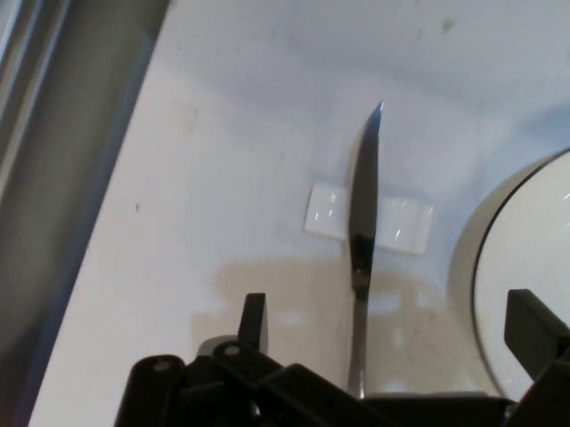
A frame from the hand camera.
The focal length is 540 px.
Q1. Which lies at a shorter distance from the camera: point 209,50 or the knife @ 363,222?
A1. It looks like the knife @ 363,222 is nearer.

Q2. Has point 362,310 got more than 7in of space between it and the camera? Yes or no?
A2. Yes

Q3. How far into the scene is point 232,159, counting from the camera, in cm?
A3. 36.0cm from the camera.

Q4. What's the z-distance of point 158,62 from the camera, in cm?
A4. Roughly 37.9cm.

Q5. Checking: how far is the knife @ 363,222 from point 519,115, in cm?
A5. Approximately 11.1cm.

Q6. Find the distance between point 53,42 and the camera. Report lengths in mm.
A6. Approximately 353mm.

